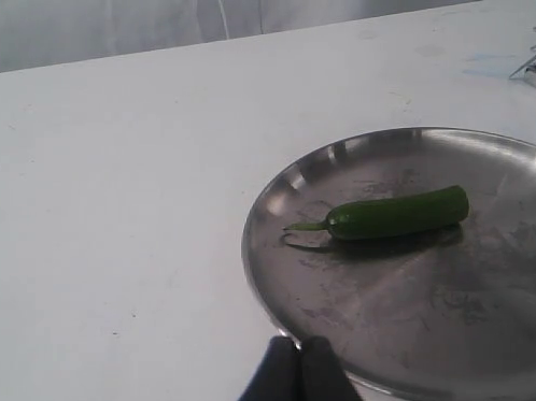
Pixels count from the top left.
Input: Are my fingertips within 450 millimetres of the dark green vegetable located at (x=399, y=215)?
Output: Yes
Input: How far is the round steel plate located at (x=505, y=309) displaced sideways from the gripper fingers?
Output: Right 4.8 inches
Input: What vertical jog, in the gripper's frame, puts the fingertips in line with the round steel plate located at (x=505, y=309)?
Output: Down 3.1 inches
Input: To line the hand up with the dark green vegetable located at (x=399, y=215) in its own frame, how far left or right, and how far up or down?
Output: Right 2.8 inches, then down 1.7 inches
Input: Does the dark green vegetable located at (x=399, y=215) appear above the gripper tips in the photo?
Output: Yes
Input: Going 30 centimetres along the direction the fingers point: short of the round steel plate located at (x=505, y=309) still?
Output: No
